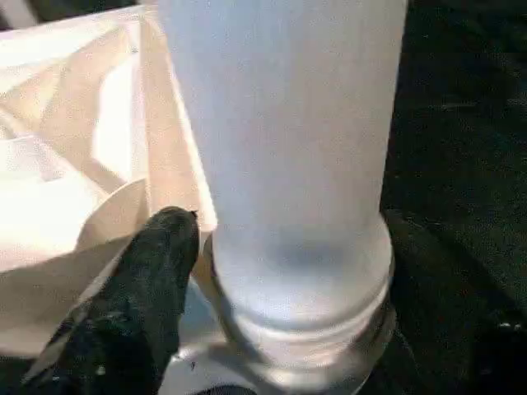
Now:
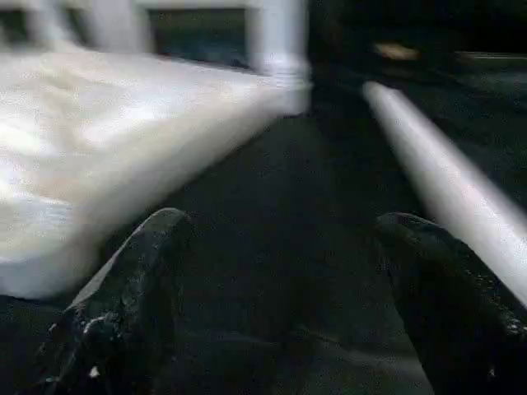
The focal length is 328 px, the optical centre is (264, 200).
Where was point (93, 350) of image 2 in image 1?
on the gripper
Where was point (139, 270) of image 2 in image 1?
on the gripper
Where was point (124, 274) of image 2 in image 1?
on the gripper
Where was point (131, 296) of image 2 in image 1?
on the gripper
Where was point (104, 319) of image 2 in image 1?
on the gripper
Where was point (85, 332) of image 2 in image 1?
on the gripper
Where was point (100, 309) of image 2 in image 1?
on the gripper
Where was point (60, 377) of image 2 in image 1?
on the gripper
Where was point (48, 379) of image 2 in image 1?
on the gripper
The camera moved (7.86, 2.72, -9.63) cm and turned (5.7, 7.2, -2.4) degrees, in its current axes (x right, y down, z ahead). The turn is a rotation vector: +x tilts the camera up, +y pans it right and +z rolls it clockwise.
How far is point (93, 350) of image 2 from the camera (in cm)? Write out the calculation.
In image 1: it moves with the camera, so can't triangulate
Estimated depth ≈ 5.4 cm
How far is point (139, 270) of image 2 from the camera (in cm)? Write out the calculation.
In image 1: it moves with the camera, so can't triangulate
Estimated depth ≈ 6.9 cm
